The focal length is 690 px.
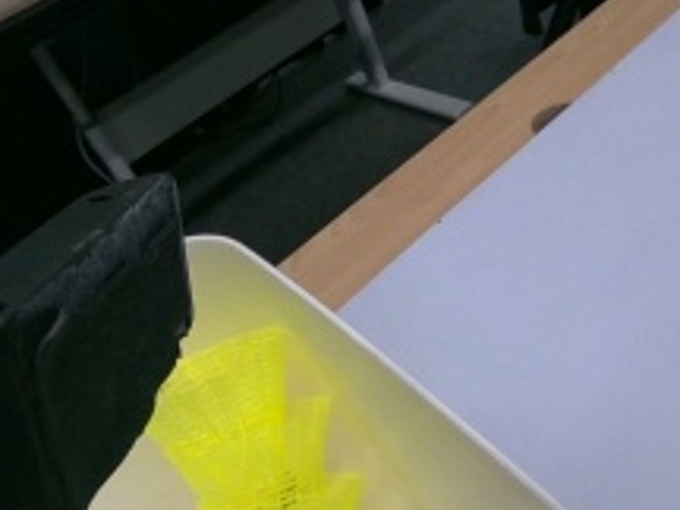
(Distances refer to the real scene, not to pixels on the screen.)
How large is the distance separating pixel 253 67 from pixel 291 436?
1667mm

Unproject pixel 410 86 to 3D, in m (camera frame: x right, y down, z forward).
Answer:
(0.207, -0.482, 1.938)

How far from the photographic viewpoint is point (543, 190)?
1.441ft

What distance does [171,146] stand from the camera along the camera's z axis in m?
2.116

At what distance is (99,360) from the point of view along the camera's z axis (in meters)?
0.081

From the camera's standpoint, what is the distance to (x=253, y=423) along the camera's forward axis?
266mm

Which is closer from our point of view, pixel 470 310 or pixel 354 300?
pixel 470 310

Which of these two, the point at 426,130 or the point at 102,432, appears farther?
the point at 426,130

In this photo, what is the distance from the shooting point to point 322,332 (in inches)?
8.76

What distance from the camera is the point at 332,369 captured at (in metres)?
0.250

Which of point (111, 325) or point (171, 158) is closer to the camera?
point (111, 325)

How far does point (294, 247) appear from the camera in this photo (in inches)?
63.88

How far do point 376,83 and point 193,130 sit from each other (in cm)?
59.4

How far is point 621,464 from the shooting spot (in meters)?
0.289

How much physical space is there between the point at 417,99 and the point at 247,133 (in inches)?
22.37

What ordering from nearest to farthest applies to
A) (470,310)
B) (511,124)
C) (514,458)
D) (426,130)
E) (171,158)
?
(514,458) < (470,310) < (511,124) < (426,130) < (171,158)

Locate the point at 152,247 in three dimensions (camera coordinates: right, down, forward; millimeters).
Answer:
(-24, -1, 93)

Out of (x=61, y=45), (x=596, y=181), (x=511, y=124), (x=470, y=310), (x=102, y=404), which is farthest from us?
(x=61, y=45)

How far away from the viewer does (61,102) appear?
5.012 feet

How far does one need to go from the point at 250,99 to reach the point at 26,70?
0.830 meters

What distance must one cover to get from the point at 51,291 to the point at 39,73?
157.6 centimetres

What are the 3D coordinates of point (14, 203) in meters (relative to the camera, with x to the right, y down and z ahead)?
(-0.685, -0.112, 1.544)

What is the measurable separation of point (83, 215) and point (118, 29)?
1.777m
